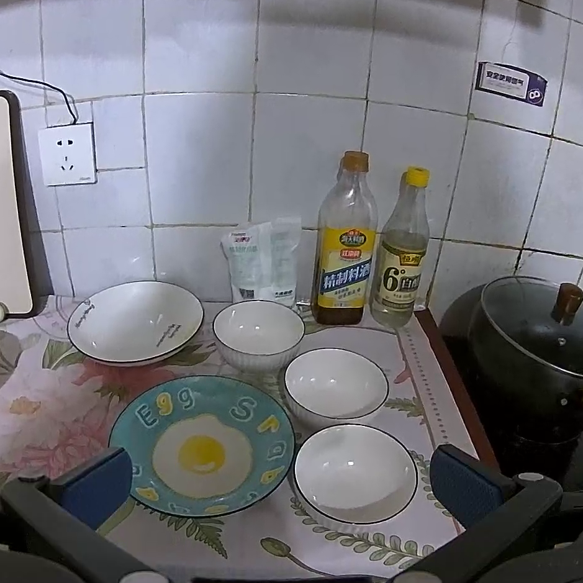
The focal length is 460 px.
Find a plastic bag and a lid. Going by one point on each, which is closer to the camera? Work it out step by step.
Plastic bag: at (259, 253), depth ≈ 67.4 cm
Lid: at (549, 321), depth ≈ 56.3 cm
Comparison: 56.3 < 67.4
Closer: lid
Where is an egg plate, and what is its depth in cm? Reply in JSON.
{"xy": [208, 444], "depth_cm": 51.4}
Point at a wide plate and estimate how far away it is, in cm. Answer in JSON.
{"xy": [142, 321], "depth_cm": 69.9}
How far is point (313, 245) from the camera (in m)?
0.704
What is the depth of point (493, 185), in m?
0.639
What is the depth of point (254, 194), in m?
0.653
